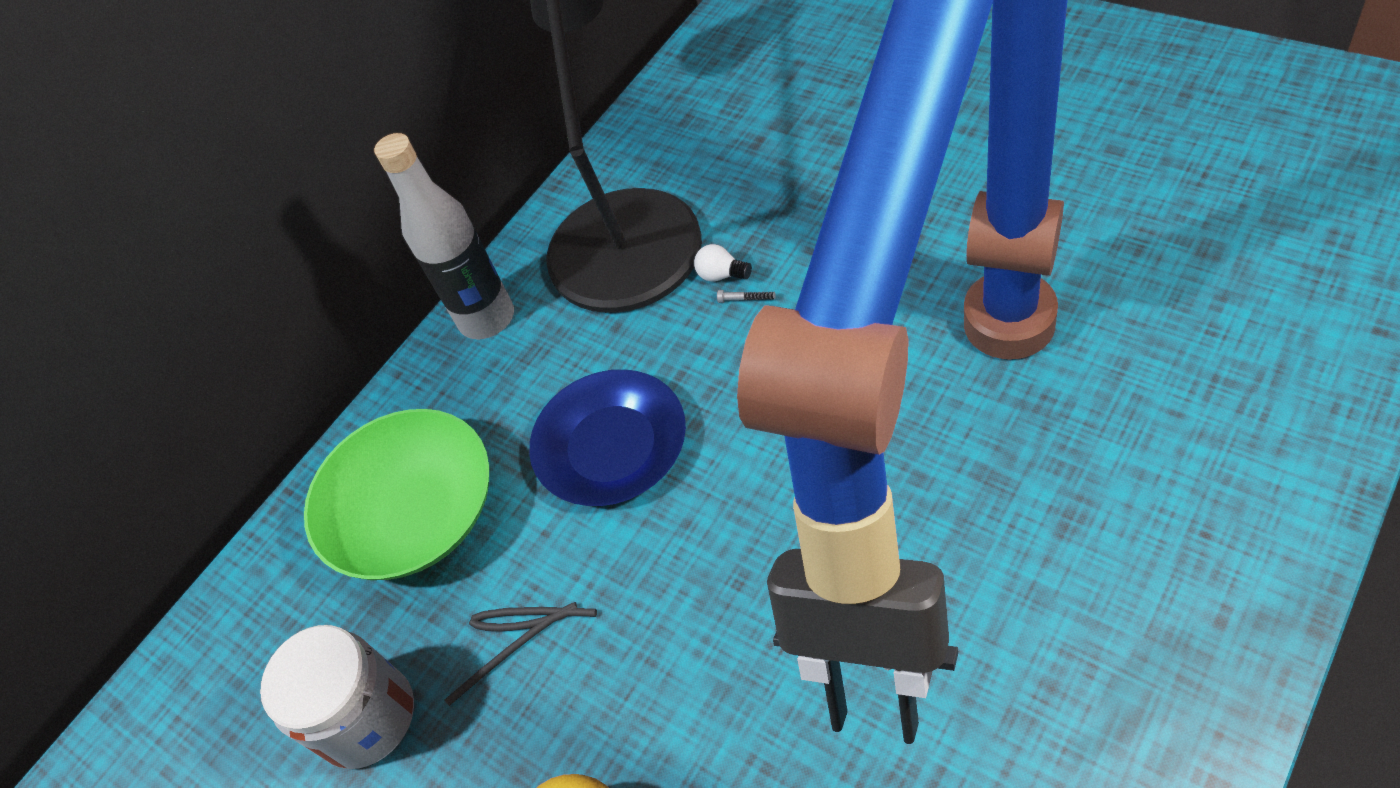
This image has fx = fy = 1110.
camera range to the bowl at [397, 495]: 101.1 cm.
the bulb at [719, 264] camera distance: 106.3 cm.
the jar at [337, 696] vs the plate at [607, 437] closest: The jar.
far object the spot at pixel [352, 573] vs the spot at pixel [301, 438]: The spot at pixel [301, 438].
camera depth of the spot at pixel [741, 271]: 106.1 cm.
